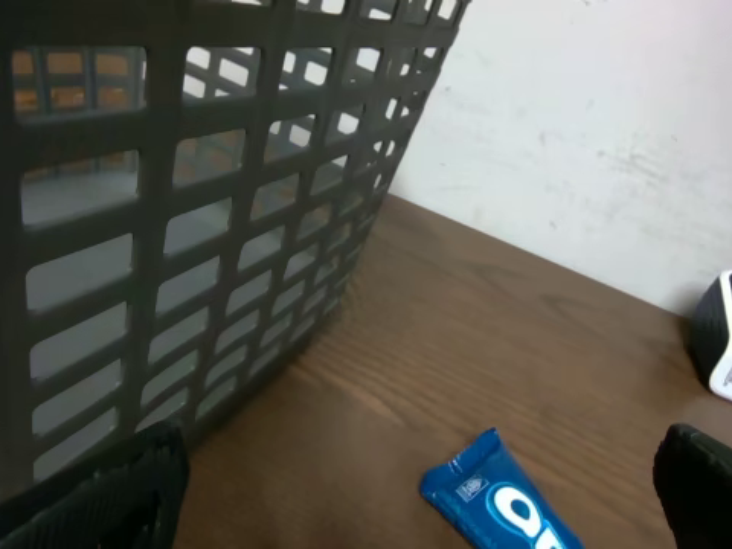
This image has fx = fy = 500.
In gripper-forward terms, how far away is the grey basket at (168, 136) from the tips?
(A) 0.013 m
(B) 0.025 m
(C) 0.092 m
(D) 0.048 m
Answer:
(D) 0.048 m
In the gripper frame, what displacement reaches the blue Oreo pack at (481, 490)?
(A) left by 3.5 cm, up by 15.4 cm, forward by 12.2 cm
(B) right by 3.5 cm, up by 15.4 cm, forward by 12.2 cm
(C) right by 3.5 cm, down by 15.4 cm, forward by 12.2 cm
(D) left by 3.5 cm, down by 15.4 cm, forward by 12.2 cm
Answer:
(C) right by 3.5 cm, down by 15.4 cm, forward by 12.2 cm
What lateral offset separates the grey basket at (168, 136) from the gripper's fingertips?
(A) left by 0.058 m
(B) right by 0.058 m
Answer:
(A) left by 0.058 m
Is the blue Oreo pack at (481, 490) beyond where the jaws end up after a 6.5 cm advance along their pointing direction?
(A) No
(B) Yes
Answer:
(B) Yes
